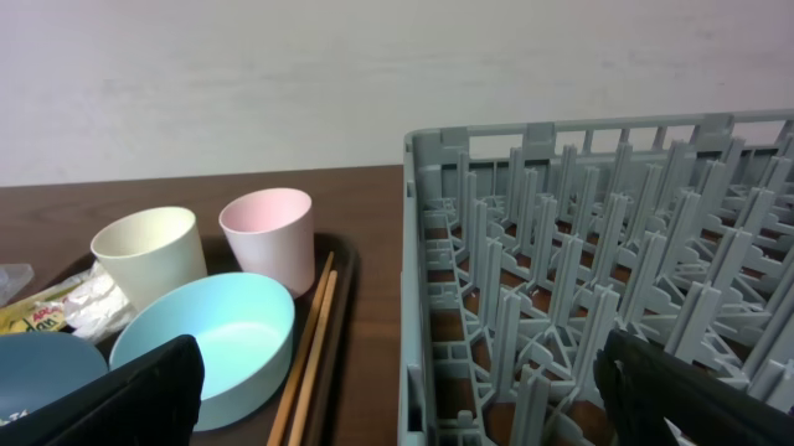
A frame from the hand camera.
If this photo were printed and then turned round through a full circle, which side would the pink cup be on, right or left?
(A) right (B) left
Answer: B
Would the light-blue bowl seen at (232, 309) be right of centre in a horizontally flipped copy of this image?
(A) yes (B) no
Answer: A
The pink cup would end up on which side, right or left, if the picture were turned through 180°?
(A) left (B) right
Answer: B
